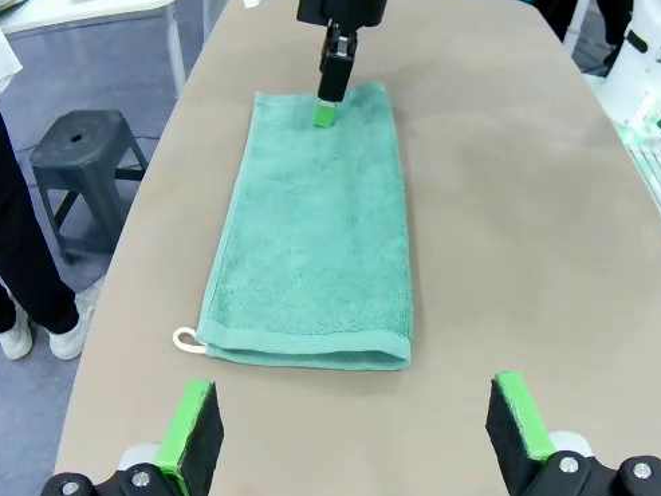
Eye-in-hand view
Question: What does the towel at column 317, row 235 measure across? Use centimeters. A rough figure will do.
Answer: 17 centimeters

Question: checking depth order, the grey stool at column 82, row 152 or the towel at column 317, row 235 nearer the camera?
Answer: the towel

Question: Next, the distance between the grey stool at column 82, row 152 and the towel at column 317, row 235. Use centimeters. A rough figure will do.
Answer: 108 centimeters

